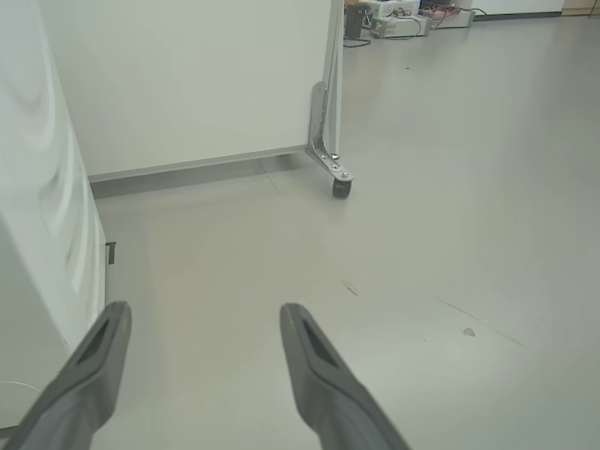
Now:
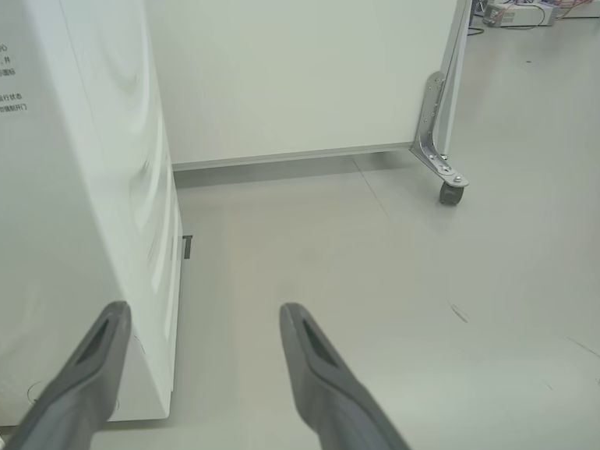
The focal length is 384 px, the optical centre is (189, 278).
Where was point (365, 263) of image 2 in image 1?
[272, 254]
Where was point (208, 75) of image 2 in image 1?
[118, 90]
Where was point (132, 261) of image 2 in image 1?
[47, 264]
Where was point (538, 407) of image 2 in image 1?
[416, 359]
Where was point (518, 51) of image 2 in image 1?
[399, 59]
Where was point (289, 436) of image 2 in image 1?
[212, 411]
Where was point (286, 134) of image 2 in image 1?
[196, 142]
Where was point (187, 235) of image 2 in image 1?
[110, 242]
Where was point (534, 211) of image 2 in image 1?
[411, 198]
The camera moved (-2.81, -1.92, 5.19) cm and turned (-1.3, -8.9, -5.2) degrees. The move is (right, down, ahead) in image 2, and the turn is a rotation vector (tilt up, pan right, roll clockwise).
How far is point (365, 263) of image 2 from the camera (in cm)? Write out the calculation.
Same point in image 1: (272, 254)
Lens distortion: small
Corrected for the turn = (272, 254) rotated by (1.3, 8.9, 5.2) degrees = (340, 255)
Disparity in x = 340 - 365 = -25 px
Pixels from centre = 340 - 189 = 151 px
Depth = (focal length · move right - pixels from centre · move ahead) / disparity = (384 · (-2.81) - 151 · 5.19) / (-25) = (-1079.04 - 783.69) / (-25) = -1862.73 / (-25) = 74.5 cm
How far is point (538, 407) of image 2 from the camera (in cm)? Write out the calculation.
Same point in image 1: (416, 359)
Lens distortion: too large to triangulate
Estimated depth ≈ 48.4 cm
